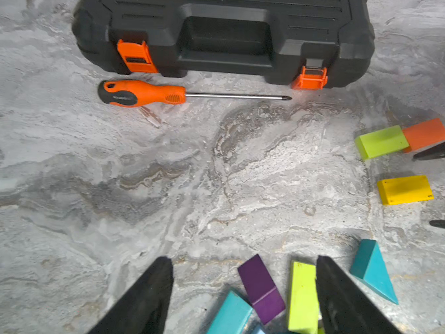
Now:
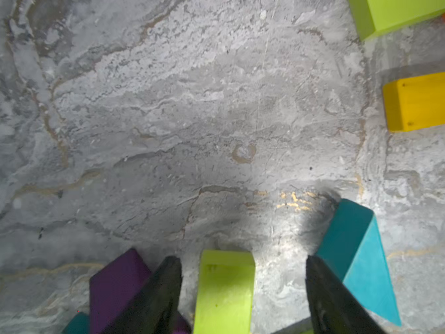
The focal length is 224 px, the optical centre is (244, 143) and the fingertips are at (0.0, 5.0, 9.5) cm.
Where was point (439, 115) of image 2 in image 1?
[406, 197]
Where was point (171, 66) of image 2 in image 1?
[276, 169]
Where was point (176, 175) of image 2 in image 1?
[278, 219]
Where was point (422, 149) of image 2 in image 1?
[403, 216]
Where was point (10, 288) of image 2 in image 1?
[202, 269]
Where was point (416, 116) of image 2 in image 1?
[394, 197]
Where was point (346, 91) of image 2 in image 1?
[358, 183]
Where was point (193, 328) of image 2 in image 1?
[289, 301]
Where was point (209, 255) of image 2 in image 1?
[295, 261]
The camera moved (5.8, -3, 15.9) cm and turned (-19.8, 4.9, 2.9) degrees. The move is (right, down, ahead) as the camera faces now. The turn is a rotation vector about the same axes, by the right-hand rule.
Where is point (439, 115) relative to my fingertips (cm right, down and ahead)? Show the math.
In image 1: (406, 197)
Lens distortion: small
Without the rotation = (406, 197) rotated by (19.8, -4.9, -2.9) degrees = (377, 110)
Shift in x = 377 - 439 = -62 px
Pixels from centre = 377 - 244 = 133 px
Depth = (focal length * move right - pixels from centre * move ahead) / shift = (224 * 5.8 - 133 * 15.9) / (-62) = (1299.2 - 2114.7) / (-62) = -815.5 / (-62) = 13.2 cm
Right of the camera ~ 11.6 cm
Down from the camera ~ -1.5 cm
From the fingertips = (right, down, depth) - fingertips = (11.6, -1.5, 13.2) - (0.0, 5.0, 9.5) = (11.6, -6.5, 3.7) cm
If I closed now, would that point be between the fingertips? no
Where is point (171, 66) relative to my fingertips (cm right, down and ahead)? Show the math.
In image 1: (276, 169)
Lens distortion: small
Without the rotation = (276, 169) rotated by (19.8, -4.9, -2.9) degrees = (256, 89)
Shift in x = 256 - 171 = 85 px
Pixels from centre = 256 - 244 = 12 px
Depth = (focal length * move right - pixels from centre * move ahead) / shift = (224 * 5.8 - 12 * 15.9) / 85 = (1299.2 - 190.8) / 85 = 1108.4 / 85 = 13.0 cm
Right of the camera ~ -4.3 cm
Down from the camera ~ -4.2 cm
From the fingertips = (right, down, depth) - fingertips = (-4.3, -4.2, 13.0) - (0.0, 5.0, 9.5) = (-4.3, -9.2, 3.5) cm
If I closed now, would that point be between the fingertips? no
